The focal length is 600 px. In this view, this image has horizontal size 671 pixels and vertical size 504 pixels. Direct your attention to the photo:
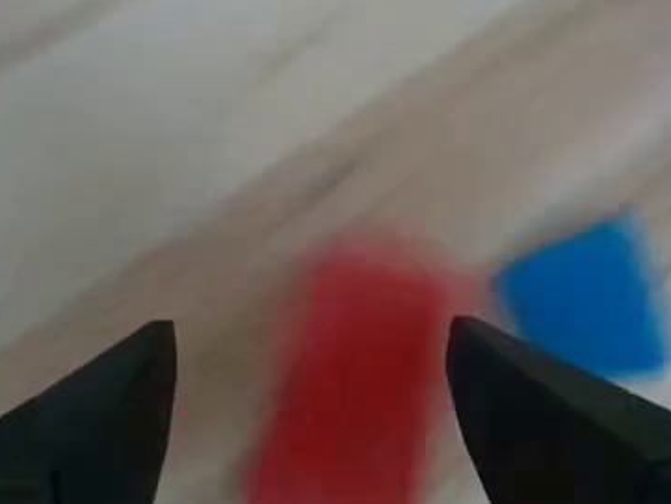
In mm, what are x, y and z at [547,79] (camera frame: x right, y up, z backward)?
(50, 42, -152)

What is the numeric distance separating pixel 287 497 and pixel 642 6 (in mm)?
148

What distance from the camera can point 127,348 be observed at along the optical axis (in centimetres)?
8.8

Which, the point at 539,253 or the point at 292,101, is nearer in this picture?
the point at 292,101

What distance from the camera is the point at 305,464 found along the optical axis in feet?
0.400

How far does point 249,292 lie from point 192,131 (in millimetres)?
35

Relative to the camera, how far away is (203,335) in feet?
0.387

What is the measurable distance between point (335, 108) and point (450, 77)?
3.0cm

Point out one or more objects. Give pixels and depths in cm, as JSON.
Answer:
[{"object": "red block", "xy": [346, 398], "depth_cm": 12.5}]

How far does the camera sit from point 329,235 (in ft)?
0.423

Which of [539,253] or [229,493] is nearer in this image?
[229,493]

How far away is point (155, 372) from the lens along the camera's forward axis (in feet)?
0.283

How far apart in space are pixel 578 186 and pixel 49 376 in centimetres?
12.7

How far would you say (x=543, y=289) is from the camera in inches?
5.79

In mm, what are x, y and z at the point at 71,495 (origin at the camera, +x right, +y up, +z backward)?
(-27, -25, -59)

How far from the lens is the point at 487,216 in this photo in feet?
0.471

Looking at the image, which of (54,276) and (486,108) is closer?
(54,276)

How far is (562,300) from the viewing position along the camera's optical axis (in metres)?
0.148
